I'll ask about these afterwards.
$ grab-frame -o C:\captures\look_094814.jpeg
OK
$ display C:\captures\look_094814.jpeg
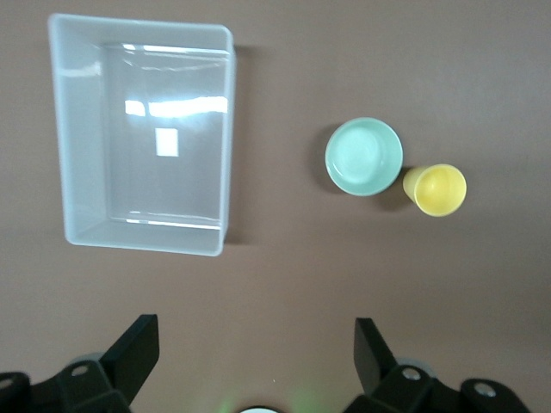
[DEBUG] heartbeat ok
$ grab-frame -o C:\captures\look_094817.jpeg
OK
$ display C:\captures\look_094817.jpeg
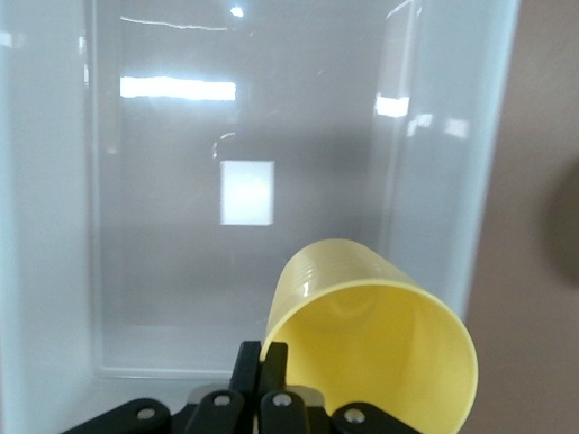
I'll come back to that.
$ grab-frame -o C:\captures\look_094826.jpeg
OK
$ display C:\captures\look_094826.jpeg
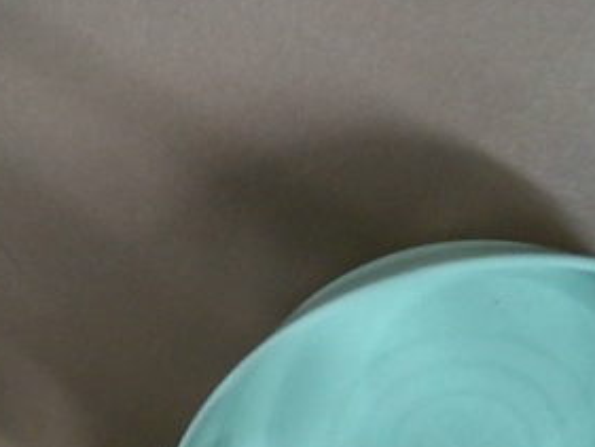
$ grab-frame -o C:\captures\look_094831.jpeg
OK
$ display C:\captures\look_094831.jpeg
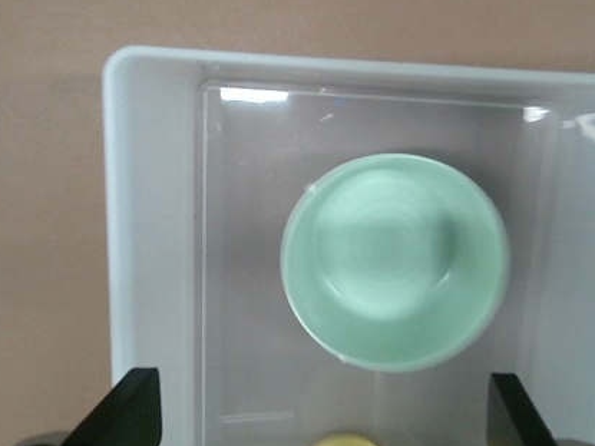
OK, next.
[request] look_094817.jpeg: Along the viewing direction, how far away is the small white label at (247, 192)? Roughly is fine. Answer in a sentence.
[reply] It's roughly 310 millimeters from the lens.
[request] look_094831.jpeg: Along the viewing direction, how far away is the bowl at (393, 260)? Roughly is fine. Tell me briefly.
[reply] 345 millimeters.
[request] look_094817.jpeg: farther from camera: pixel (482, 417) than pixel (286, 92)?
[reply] Yes.
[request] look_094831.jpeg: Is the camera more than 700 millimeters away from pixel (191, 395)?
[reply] No.
